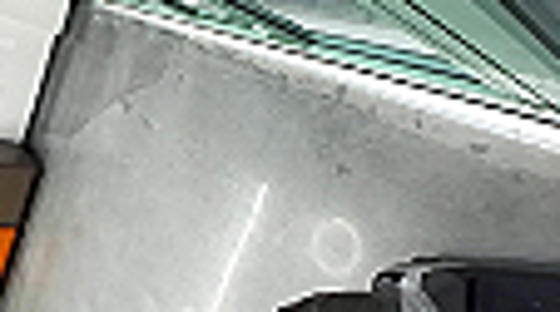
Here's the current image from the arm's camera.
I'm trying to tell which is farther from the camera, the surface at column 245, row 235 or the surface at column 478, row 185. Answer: The surface at column 245, row 235
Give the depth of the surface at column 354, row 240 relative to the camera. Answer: 147 centimetres
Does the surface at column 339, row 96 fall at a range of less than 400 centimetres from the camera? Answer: Yes
